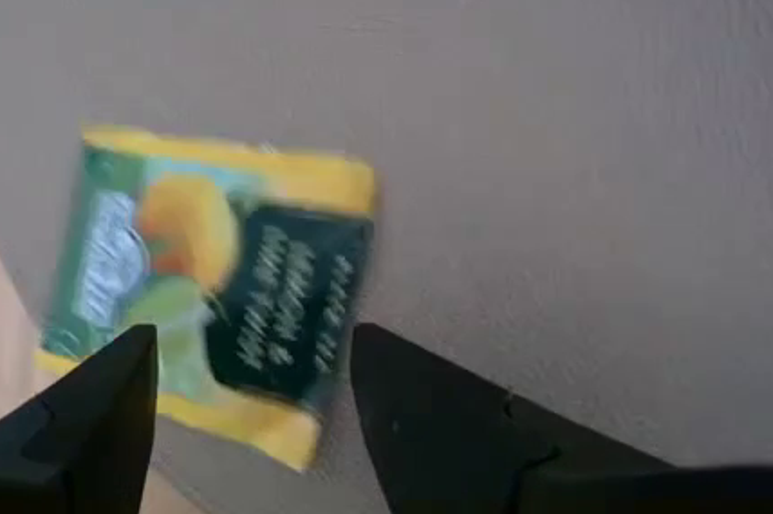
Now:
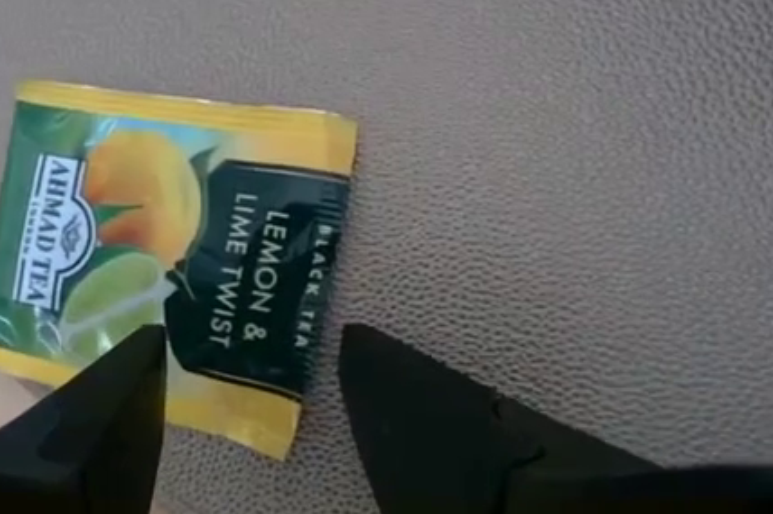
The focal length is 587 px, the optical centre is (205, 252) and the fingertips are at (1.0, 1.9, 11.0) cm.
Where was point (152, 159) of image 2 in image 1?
[198, 197]
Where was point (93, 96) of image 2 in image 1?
[148, 140]
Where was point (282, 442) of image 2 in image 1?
[303, 454]
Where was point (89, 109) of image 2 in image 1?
[145, 151]
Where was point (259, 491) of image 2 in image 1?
[280, 496]
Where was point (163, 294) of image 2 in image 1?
[203, 319]
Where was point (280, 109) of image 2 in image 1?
[309, 157]
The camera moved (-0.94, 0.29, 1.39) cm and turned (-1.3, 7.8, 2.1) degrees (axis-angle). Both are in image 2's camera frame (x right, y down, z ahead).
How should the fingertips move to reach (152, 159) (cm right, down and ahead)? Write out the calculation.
In image 1: (198, 197)
Lens distortion: small
With the camera's turn undone = (198, 197) rotated by (1.3, -7.8, -2.1) degrees = (115, 185)
Shift in x = 115 - 152 = -37 px
Pixels from centre = 115 - 205 = -90 px
Depth = (focal length · move right - pixels from centre · move ahead) / shift = (587 · (-0.94) - (-90) · 1.39) / (-37) = (-551.78 - (-125.1)) / (-37) = -426.68 / (-37) = 11.5 cm
Right of the camera = (x - centre x) · depth / focal length = (152 - 205) · 11.5 / 587 = -1.0 cm
Down from the camera = (y - centre y) · depth / focal length = (159 - 252) · 11.5 / 587 = -1.8 cm
From the fingertips = (right, down, depth) - fingertips = (-1.0, -1.8, 11.5) - (1.0, 1.9, 11.0) = (-2.0, -3.7, 0.5) cm
Between the fingers? no
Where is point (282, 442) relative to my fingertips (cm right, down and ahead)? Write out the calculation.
In image 1: (303, 454)
Lens distortion: small
With the camera's turn undone = (303, 454) rotated by (1.3, -7.8, -2.1) degrees = (229, 434)
Shift in x = 229 - 282 = -53 px
Pixels from centre = 229 - 205 = 24 px
Depth = (focal length · move right - pixels from centre · move ahead) / shift = (587 · (-0.94) - 24 · 1.39) / (-53) = (-551.78 - 33.36) / (-53) = -585.14 / (-53) = 11.0 cm
Right of the camera = (x - centre x) · depth / focal length = (282 - 205) · 11.0 / 587 = 1.4 cm
Down from the camera = (y - centre y) · depth / focal length = (442 - 252) · 11.0 / 587 = 3.6 cm
From the fingertips = (right, down, depth) - fingertips = (1.4, 3.6, 11.0) - (1.0, 1.9, 11.0) = (0.4, 1.7, 0.0) cm
Between the fingers? maybe
